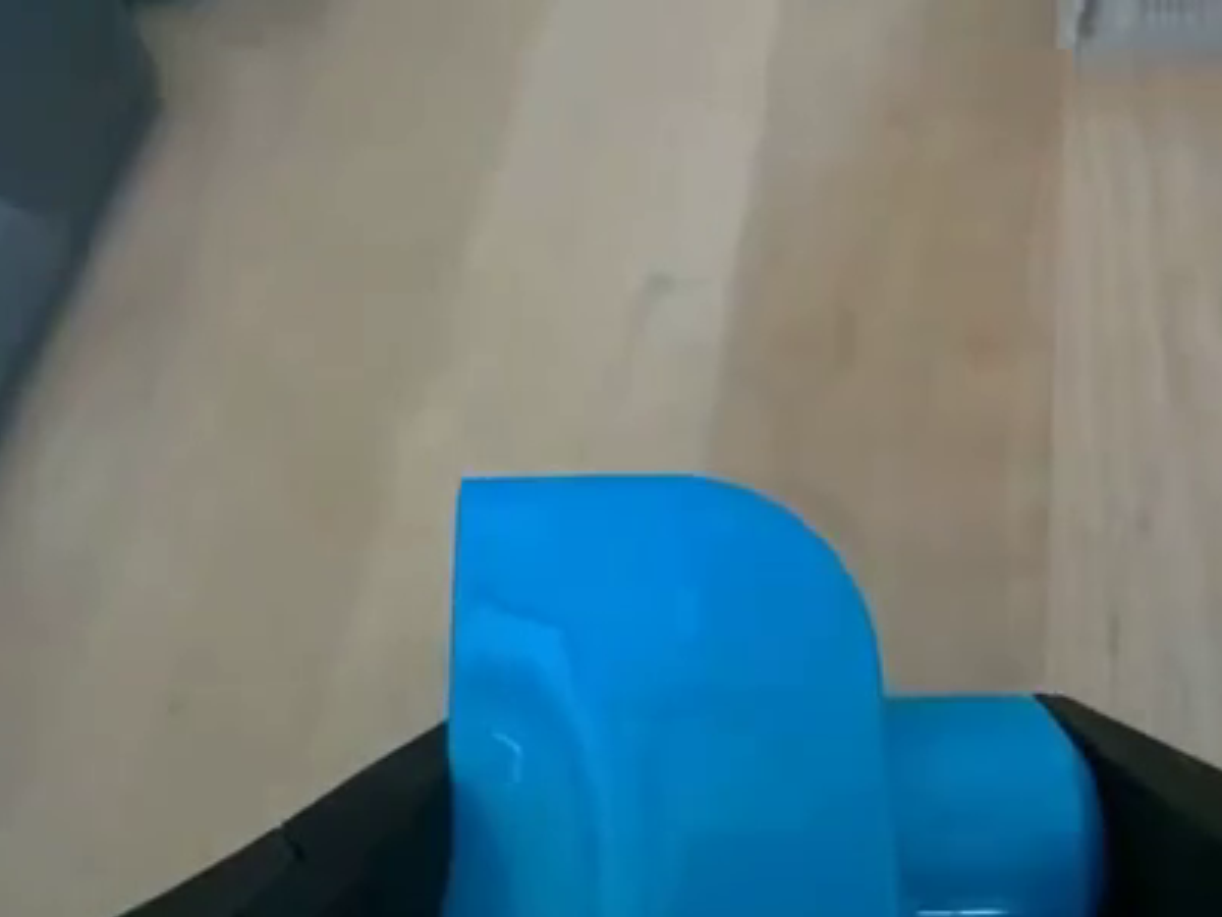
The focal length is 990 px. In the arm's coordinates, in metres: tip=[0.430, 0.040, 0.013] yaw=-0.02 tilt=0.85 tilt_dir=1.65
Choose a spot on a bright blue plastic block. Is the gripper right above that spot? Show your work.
Bright blue plastic block: pixel (688, 796)
Going straight down, the gripper lands at: (756, 732)
Gap right in the image ≈ -0.005 m
Gap up in the image ≈ -0.014 m
Image right, in the arm's axes = (cos(yaw), sin(yaw)) = (cos(-0.02), sin(-0.02)) = (1.000, -0.020)
Image up, in the arm's axes = (-sin(yaw), cos(yaw)) = (0.020, 1.000)
Move = gap right * image right + gap up * image up = -0.005 * (1.000, -0.020) + (-0.014) * (0.020, 1.000) = (-0.005, -0.014) m
Goal = tip + move = (0.430, 0.040) + (-0.005, -0.014) = (0.425, 0.026) m
Distance to move = sqrt((-0.005)^2 + (-0.014)^2) = 0.015 m
Lined up (within 0.02 m)? 0.015 < 0.02, so yes
